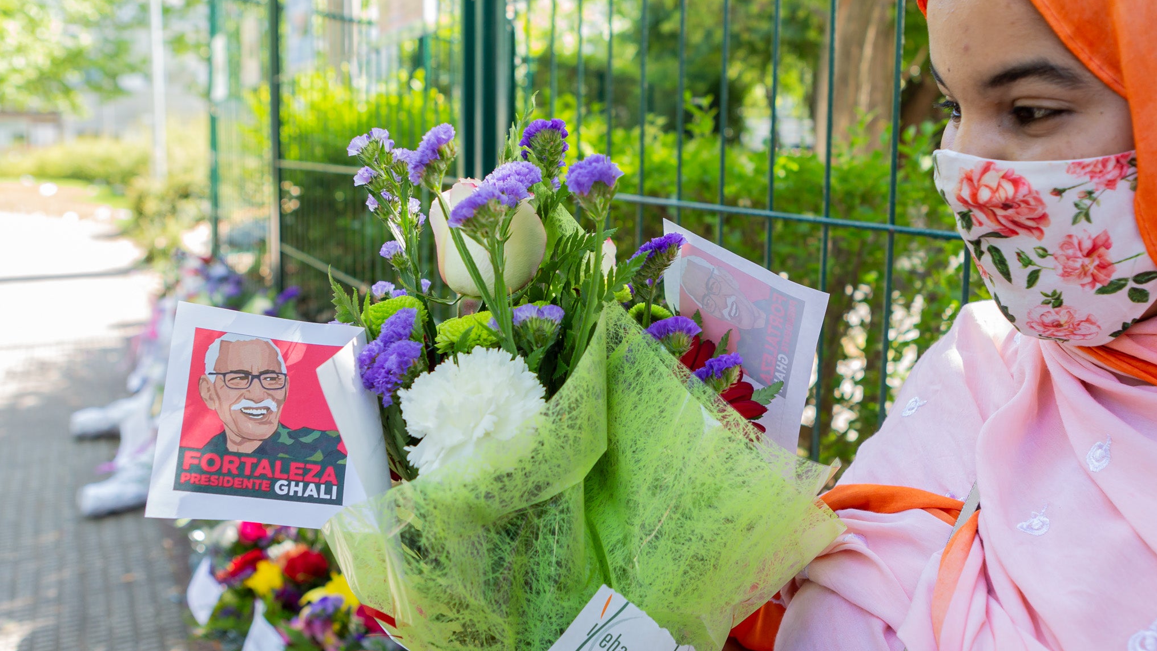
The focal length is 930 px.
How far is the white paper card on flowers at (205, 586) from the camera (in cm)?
273.0
